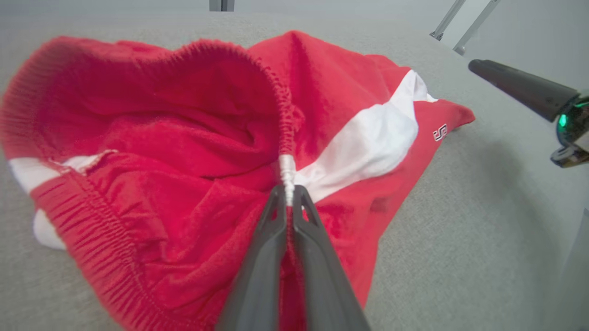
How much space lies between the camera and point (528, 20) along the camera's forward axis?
740 millimetres

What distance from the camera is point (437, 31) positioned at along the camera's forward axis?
102.2 cm

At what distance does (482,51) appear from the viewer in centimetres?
89.8

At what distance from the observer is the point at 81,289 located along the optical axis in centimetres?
9.6

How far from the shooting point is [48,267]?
96 millimetres

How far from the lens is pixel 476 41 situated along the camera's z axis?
0.910m

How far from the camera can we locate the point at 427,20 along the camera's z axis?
948 mm
